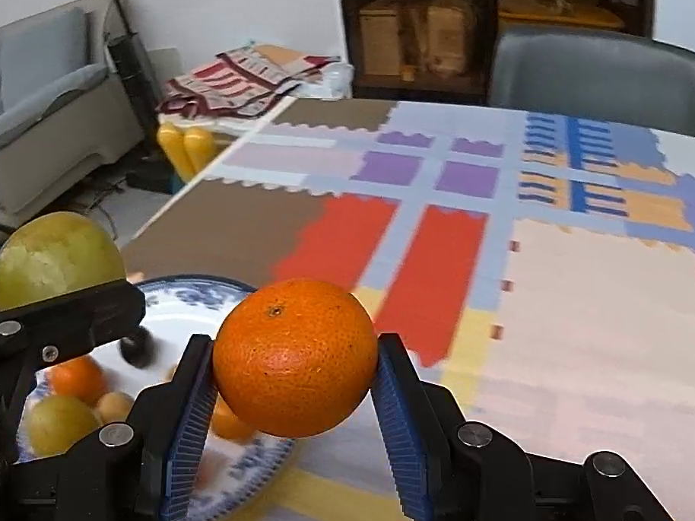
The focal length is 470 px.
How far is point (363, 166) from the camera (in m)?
0.52
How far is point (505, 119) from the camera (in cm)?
57.3
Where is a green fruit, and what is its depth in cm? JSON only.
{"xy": [56, 254], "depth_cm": 13.7}
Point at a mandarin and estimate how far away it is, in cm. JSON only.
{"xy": [296, 350], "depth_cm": 9.7}
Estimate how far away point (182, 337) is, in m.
0.34
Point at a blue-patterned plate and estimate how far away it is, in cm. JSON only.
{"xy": [182, 306], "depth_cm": 36.5}
